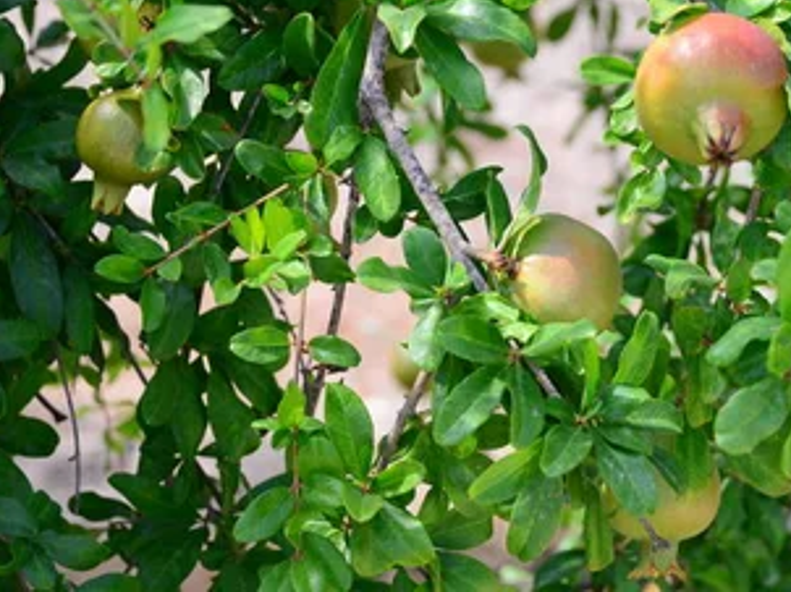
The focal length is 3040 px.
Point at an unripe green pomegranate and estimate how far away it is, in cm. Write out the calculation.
Location: (711, 90)
Edges: (645, 129), (779, 51)
Apparent span = √((779 - 645)² + (129 - 51)²) = 155 px
True span ≈ 6.9 cm
Distance from the camera = focal length × true span / apparent span = 3040 × 6.9 / 155 = 135.3 cm
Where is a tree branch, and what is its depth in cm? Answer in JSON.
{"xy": [378, 53], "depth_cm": 143.0}
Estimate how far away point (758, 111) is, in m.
1.360
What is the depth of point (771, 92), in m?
1.362
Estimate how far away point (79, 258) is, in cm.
164.4
